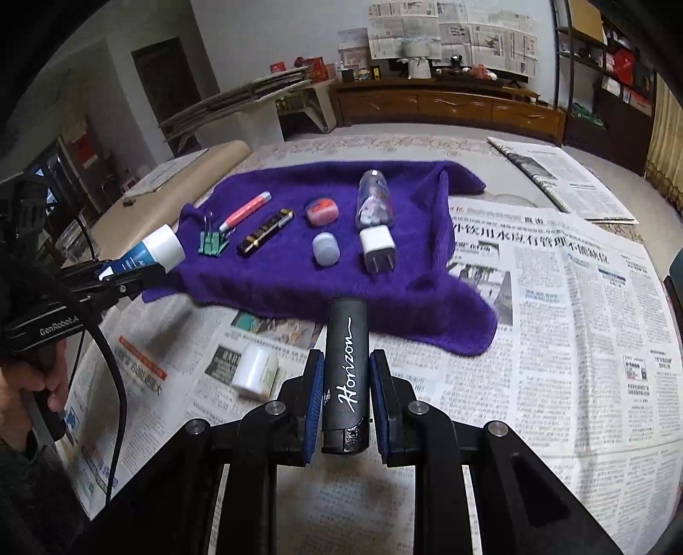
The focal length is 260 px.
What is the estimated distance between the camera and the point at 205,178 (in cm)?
46.0

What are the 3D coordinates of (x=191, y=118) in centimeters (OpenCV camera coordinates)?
(-94.6, -105.5, 113.8)

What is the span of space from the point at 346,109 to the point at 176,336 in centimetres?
213.9

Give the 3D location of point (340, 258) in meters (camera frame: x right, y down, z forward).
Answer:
(-0.006, -0.032, 0.250)

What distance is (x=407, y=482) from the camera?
4.99 inches

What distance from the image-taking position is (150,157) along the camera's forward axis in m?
2.50

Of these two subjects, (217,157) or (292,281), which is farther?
(217,157)

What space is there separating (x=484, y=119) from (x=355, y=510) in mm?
2175

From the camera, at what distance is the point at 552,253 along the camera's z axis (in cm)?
20.7

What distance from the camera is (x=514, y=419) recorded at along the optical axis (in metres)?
0.13

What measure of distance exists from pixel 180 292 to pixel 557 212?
18.49 inches

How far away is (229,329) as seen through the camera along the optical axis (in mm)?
225

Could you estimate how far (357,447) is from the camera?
0.10m

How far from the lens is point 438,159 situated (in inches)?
14.43

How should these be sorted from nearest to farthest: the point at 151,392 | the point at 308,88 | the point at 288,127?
the point at 151,392
the point at 308,88
the point at 288,127

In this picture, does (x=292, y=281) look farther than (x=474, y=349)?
Yes

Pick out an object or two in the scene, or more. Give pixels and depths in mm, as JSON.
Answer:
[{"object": "towel", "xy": [299, 278], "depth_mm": 198}, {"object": "small white roll", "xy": [256, 372], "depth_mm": 164}]

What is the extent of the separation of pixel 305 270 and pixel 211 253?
13.8cm
